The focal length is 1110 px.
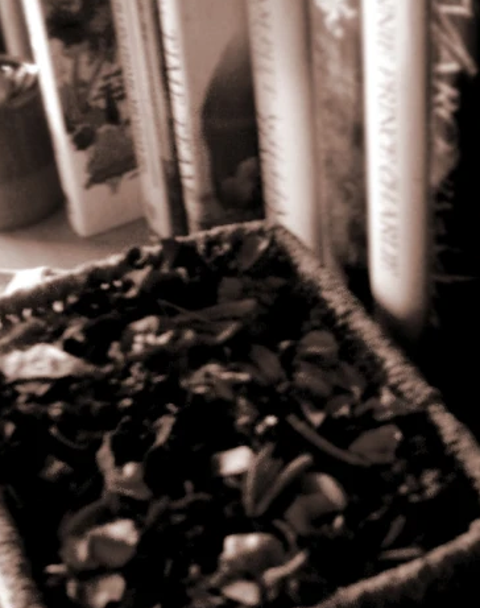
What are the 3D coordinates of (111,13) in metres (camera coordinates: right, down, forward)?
(-0.07, -0.17, 0.64)

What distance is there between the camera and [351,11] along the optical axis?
470 mm

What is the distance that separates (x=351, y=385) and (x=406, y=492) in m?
0.06

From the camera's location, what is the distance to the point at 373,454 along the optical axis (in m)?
0.43

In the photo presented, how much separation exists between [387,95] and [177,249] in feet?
0.45

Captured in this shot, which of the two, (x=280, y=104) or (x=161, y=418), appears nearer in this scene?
(x=161, y=418)

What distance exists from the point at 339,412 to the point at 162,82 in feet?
0.80

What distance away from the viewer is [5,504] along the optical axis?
437mm

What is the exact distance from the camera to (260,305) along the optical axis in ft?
1.69

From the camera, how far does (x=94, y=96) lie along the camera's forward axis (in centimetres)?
67

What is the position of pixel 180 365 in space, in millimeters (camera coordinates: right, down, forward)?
(-26, 27, 482)

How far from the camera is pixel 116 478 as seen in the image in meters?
0.43

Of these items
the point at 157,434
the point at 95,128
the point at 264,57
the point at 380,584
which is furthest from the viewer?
the point at 95,128

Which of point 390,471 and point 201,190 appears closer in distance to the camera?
point 390,471

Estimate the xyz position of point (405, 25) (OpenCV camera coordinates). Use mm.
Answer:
(64, -107, 426)

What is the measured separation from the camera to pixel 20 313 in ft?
1.77

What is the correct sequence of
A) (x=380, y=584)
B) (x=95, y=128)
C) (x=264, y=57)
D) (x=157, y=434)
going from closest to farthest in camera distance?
(x=380, y=584), (x=157, y=434), (x=264, y=57), (x=95, y=128)

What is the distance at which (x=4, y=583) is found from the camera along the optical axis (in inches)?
16.0

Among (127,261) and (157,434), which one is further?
(127,261)

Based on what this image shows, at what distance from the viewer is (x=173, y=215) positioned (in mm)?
666

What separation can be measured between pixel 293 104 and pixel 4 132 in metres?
0.23

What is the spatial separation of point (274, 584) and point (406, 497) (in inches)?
2.5

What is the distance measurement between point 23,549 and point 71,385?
0.08 metres
